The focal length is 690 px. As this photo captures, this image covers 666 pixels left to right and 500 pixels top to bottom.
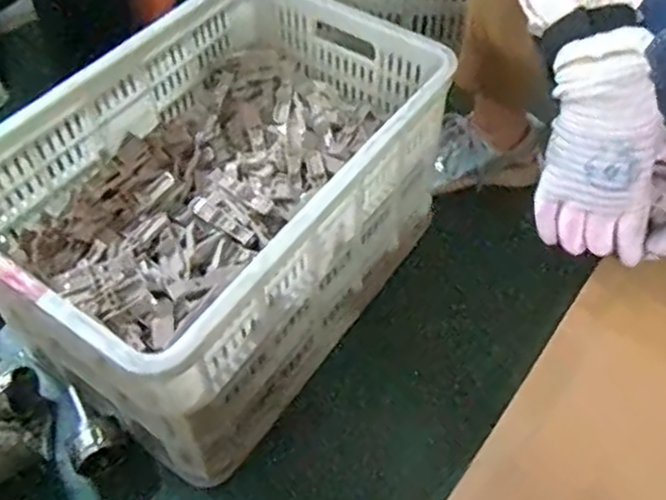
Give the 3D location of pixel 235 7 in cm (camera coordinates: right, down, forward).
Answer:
(-14.1, -35.2, 98.4)

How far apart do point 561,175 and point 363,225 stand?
34.2 centimetres

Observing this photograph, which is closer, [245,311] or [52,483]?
[245,311]

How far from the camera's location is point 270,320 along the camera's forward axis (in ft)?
2.462

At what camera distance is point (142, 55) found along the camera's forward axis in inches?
35.37

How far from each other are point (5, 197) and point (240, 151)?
0.293 meters

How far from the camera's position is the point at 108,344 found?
604mm

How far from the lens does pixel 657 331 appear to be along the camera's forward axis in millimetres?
554

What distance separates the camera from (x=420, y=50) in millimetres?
886

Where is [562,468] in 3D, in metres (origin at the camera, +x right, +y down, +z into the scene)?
(0.164, 0.154, 0.495)

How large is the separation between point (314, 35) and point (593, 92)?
1.791 feet

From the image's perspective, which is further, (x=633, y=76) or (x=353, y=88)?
(x=353, y=88)

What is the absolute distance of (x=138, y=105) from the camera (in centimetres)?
92.6

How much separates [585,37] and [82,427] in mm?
691

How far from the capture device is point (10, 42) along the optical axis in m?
1.319

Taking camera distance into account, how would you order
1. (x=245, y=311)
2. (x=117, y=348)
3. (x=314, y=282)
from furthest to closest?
(x=314, y=282) > (x=245, y=311) > (x=117, y=348)

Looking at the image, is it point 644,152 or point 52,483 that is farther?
point 52,483

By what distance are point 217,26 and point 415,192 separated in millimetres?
372

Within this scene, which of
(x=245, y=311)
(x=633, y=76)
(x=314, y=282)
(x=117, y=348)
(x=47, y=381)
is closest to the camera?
(x=633, y=76)

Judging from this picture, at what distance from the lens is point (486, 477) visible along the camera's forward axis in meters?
0.489

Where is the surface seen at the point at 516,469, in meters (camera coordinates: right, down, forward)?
(0.130, 0.154, 0.493)

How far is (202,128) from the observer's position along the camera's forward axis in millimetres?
988

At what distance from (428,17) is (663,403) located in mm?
903
